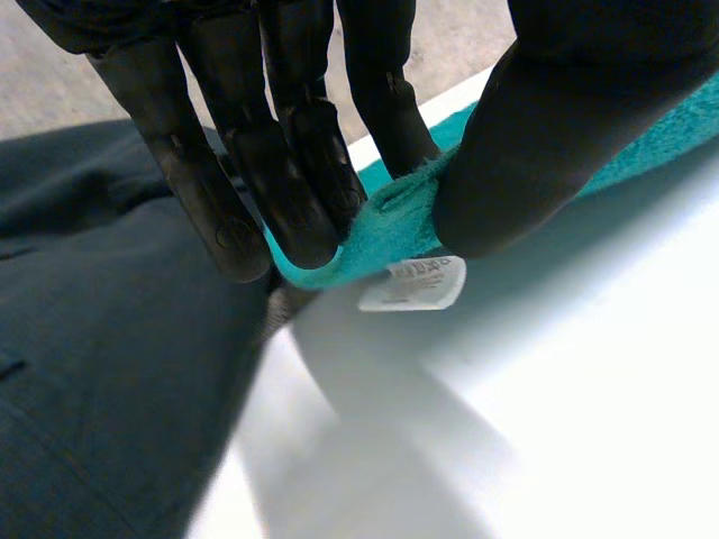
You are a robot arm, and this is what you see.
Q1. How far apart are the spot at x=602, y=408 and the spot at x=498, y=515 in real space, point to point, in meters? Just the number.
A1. 0.056

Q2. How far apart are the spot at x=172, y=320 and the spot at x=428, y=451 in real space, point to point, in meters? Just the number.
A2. 0.136

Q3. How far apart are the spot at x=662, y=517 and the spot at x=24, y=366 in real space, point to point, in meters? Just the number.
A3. 0.221

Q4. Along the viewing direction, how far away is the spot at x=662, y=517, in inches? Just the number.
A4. 5.0

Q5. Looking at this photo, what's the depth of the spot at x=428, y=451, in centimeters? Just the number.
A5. 17.3

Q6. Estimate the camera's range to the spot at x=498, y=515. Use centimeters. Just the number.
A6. 14.4

